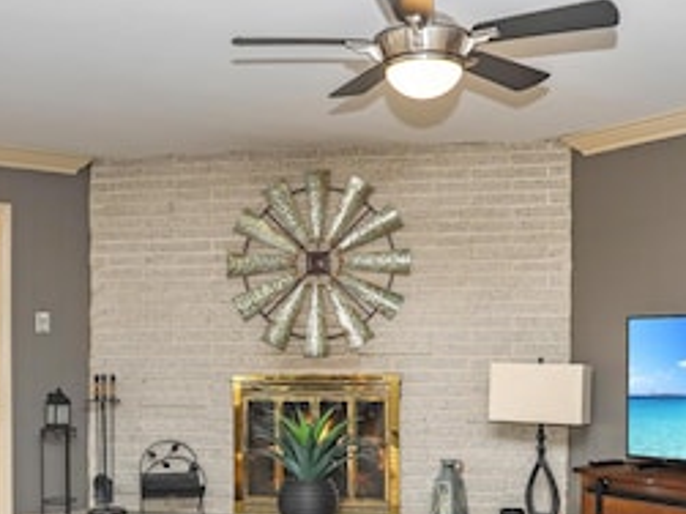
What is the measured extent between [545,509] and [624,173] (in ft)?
5.80

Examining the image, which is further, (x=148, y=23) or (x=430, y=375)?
(x=430, y=375)

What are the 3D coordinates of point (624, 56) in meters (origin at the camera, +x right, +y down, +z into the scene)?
(1.07, -0.74, 3.71)

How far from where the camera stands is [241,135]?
4.96m

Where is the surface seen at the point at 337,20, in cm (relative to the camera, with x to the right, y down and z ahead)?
(-2, -77, 328)

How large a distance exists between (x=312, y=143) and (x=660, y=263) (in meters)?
1.88

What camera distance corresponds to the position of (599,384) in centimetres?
480

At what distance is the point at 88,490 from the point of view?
533cm

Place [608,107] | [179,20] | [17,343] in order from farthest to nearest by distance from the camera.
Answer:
[17,343] > [608,107] > [179,20]

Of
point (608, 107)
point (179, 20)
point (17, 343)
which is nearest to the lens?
point (179, 20)

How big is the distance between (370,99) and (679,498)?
7.06ft

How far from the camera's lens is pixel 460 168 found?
5.14 meters

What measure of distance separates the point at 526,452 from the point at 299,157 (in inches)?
79.8

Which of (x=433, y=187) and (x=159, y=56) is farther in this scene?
(x=433, y=187)

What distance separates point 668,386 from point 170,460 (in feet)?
8.91

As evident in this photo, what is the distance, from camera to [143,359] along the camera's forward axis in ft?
17.7

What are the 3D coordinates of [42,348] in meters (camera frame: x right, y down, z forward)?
(-1.70, 0.53, 5.32)

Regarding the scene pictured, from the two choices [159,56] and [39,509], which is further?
[39,509]

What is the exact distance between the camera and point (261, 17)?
3282 millimetres

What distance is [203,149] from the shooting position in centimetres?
527

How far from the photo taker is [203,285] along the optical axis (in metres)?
5.37

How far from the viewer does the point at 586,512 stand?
415 cm

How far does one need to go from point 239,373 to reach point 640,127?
2462mm
